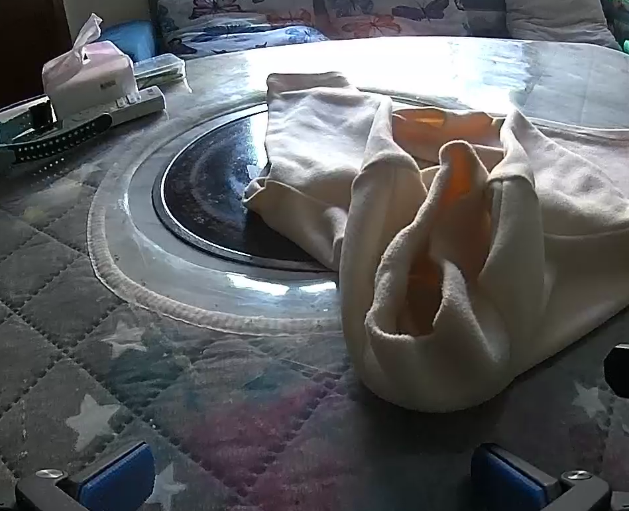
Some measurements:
**Question:** Looking at this photo, what's the depth of the spot at (400,497)? I need it in cm. Format: JSON
**Answer:** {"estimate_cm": 14.2}

**Question:** I want the one farther from the camera, the spot at (627,42) or the spot at (360,182). Format: JSON
**Answer:** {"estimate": "spot at (627,42)"}

**Question:** Quick sanity check: the spot at (327,336) more than 26 cm out from the camera? Format: JSON
**Answer:** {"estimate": false}

**Question:** Depth-wise, which is further back, the spot at (42,6) or the spot at (291,66)? Format: JSON
**Answer:** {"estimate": "spot at (42,6)"}

**Question:** Please estimate how far the spot at (239,75) lies from the spot at (327,336). I need it in cm. Format: JSON
**Answer:** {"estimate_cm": 39.3}

**Question:** How far is it from the spot at (42,6) over to the spot at (291,66)? I need it in cm. Format: JSON
**Answer:** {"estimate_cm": 204.3}

**Question:** 26 cm — is the spot at (239,75) closer than that to the camera? Format: JSON
**Answer:** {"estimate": false}

